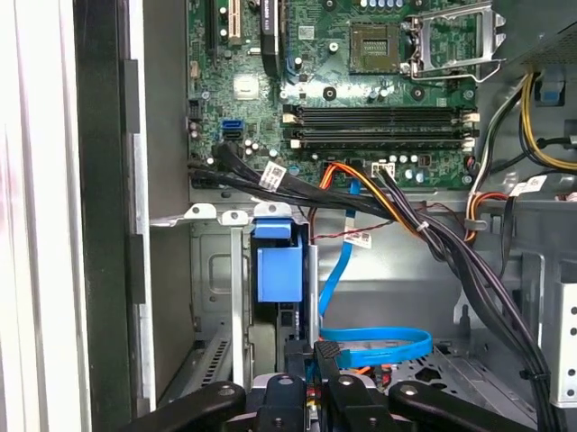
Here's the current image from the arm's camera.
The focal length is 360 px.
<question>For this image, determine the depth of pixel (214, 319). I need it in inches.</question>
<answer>Roughly 12.9 inches from the viewpoint.</answer>
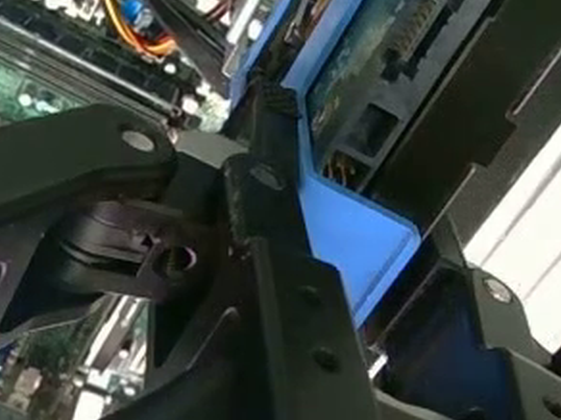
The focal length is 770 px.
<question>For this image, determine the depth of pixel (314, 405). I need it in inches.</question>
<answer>Roughly 2.9 inches from the viewpoint.</answer>
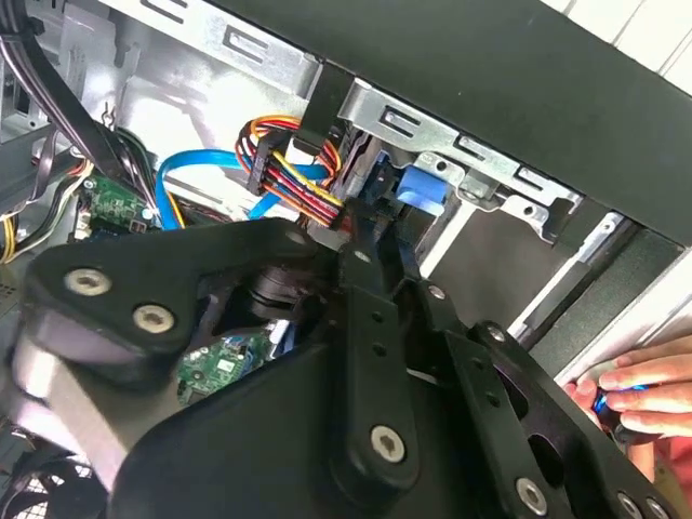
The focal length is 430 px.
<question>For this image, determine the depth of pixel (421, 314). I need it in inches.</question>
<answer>Roughly 4.5 inches from the viewpoint.</answer>
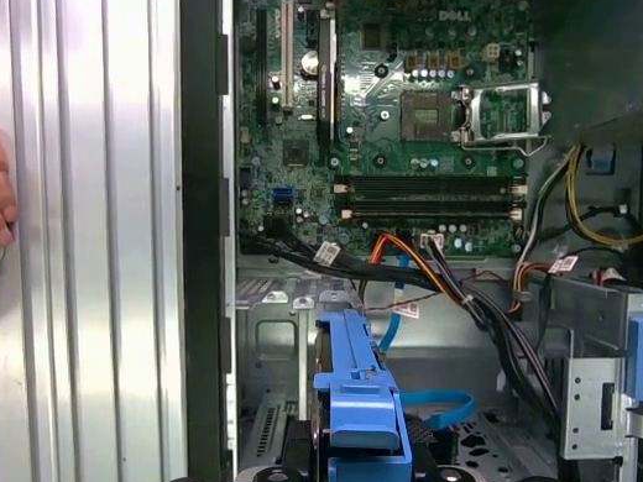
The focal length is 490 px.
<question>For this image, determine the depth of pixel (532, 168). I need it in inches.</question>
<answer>Roughly 16.8 inches from the viewpoint.</answer>
